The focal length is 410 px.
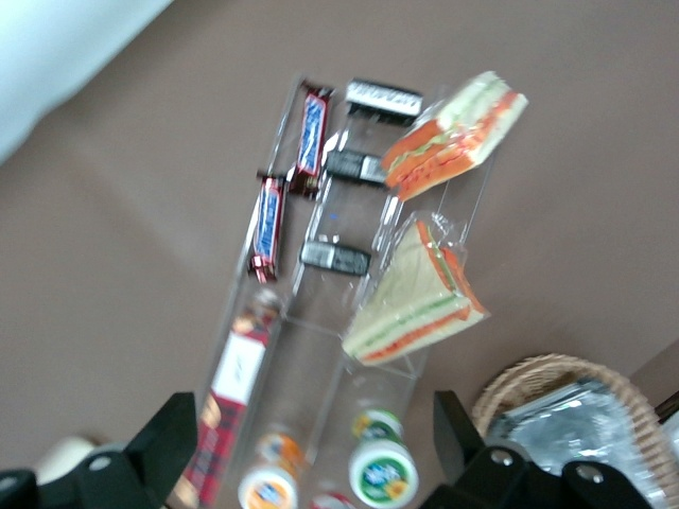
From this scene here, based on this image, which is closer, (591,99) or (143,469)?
(143,469)

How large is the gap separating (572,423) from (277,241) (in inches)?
17.38

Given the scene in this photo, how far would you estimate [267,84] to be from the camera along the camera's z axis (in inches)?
21.44

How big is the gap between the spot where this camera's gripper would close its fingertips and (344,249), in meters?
0.28

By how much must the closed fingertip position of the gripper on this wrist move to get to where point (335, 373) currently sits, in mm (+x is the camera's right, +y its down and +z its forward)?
(-2, 114, 419)

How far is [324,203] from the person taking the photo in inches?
21.67

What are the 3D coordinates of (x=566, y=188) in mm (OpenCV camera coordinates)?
(299, -90, 547)

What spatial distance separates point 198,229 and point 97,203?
0.15 m

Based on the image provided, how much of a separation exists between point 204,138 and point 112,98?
0.14 m

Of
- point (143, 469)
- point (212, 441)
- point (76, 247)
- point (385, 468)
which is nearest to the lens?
point (143, 469)

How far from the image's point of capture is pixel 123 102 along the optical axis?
21.74 inches

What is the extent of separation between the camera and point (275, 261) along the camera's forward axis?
1.721 ft

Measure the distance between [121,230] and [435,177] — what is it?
45.0 centimetres

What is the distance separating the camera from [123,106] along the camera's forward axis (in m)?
0.55

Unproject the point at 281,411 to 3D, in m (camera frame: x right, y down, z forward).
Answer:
(-0.089, 0.224, 0.582)

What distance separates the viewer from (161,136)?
1.821ft

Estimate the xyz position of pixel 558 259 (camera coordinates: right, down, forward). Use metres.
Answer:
(0.293, 0.006, 0.556)

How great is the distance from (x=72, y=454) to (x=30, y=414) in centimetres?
8.6

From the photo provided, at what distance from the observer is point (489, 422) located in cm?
55.4

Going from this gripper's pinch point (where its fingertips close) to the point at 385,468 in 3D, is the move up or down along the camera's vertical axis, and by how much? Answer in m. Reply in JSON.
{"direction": "down", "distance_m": 0.130}

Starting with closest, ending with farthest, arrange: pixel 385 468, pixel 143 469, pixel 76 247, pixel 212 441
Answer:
pixel 143 469
pixel 385 468
pixel 212 441
pixel 76 247

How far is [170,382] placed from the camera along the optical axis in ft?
1.93

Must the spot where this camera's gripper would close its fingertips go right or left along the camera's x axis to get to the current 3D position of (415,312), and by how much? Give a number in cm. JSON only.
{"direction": "right", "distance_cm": 6.8}

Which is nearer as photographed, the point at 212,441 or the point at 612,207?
the point at 212,441

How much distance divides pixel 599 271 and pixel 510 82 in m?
0.28

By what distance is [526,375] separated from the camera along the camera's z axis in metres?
0.55

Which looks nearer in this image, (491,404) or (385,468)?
(385,468)
